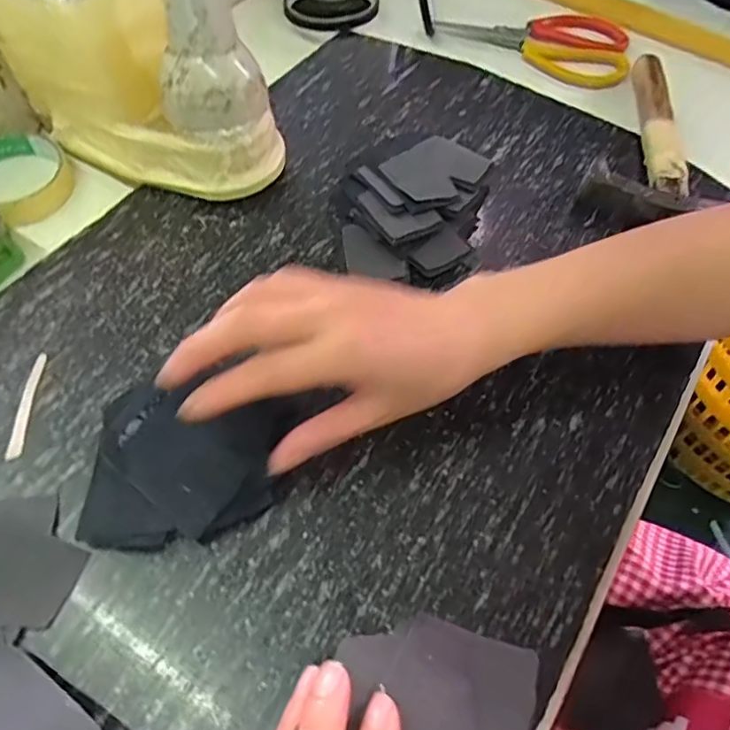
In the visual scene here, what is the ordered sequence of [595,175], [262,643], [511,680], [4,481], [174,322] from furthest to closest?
[595,175] > [174,322] > [4,481] > [262,643] > [511,680]

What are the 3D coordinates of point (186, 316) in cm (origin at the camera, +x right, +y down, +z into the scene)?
(-11.5, -3.1, 36.5)

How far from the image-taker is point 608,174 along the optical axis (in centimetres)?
41.1

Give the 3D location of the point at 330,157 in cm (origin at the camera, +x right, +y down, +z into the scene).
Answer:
(-2.7, -16.2, 44.8)

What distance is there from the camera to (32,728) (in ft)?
0.747

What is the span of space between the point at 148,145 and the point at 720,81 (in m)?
0.533

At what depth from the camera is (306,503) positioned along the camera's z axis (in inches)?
12.12

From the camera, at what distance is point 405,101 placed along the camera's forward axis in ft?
1.600

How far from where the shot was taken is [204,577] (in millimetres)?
285

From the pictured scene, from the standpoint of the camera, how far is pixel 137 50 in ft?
1.241

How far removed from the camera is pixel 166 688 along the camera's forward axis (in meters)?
0.259

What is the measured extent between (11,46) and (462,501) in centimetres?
42.3

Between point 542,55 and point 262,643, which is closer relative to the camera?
point 262,643

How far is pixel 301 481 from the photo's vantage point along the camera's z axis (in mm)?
314

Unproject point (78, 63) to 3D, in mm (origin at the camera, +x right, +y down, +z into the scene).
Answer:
(-181, -190, 361)

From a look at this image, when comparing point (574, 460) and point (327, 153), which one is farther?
point (327, 153)

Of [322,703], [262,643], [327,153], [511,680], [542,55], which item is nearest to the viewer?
[322,703]

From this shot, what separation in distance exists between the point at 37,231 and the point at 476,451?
1.146 feet

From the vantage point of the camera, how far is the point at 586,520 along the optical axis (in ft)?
1.023

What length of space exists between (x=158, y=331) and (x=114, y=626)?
0.562 feet

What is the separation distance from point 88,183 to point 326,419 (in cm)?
30.7

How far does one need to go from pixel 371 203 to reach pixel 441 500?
204 millimetres

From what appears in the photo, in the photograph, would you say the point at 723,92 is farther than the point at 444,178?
Yes
